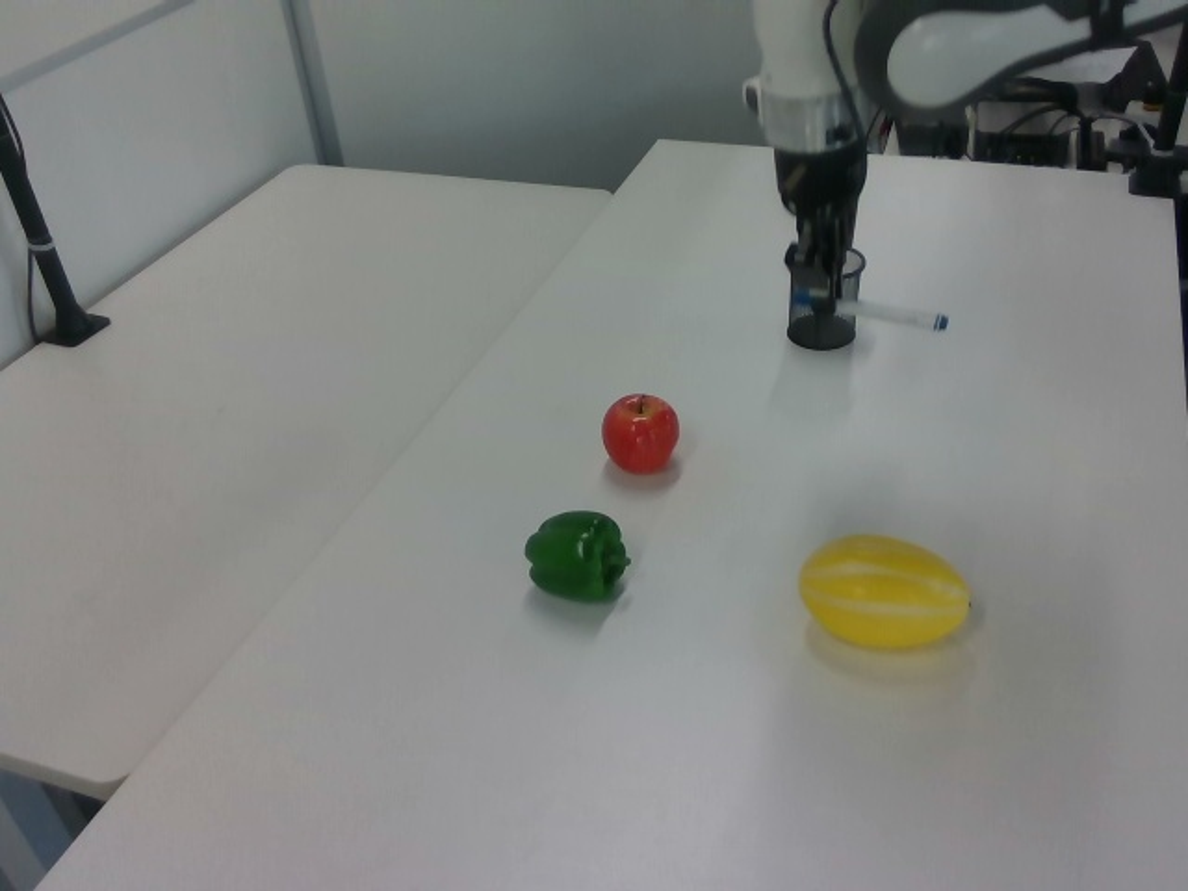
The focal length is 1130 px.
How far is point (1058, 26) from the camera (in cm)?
75.8
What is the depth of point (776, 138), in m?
0.93
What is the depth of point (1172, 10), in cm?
75.1
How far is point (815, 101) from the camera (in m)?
0.89
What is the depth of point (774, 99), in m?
0.91
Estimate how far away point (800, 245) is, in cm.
97.8
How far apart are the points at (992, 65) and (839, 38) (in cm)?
13.3
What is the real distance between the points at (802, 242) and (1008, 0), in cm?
27.3
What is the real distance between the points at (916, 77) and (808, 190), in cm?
18.5
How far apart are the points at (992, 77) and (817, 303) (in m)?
0.30
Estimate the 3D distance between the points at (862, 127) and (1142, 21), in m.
0.22
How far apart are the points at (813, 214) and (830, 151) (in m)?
0.05
